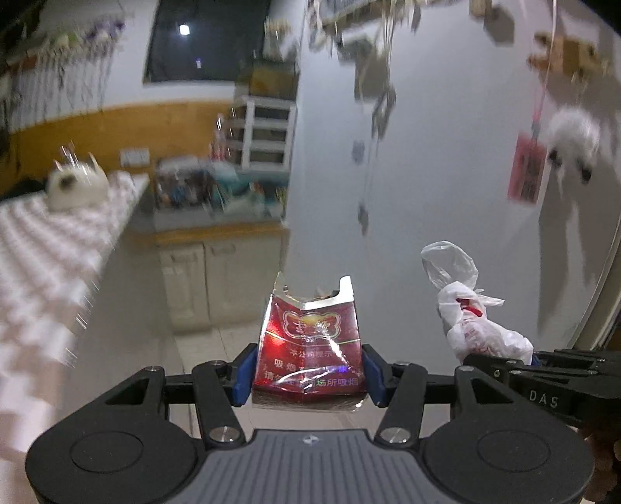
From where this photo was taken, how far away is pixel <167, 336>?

0.842 m

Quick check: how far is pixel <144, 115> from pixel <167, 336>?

1.213 m

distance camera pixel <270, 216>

1.243 m

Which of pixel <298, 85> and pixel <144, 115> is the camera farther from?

Pixel <144, 115>

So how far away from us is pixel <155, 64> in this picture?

1.075 m

